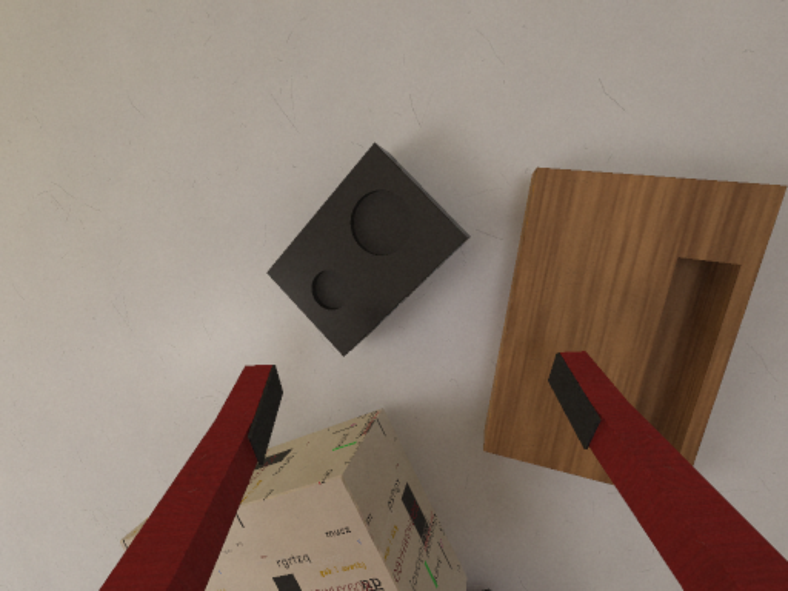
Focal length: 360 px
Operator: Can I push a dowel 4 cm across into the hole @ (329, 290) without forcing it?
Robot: No
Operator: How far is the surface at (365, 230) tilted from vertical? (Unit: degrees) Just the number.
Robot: 89
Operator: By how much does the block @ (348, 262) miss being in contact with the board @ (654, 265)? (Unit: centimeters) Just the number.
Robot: 2
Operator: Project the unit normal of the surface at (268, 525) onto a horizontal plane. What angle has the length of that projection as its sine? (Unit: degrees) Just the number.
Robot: 0
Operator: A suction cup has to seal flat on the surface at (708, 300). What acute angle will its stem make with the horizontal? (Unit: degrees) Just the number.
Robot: 1
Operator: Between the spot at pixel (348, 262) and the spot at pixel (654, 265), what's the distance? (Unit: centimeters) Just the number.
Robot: 13
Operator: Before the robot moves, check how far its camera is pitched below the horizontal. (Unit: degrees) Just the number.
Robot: 71
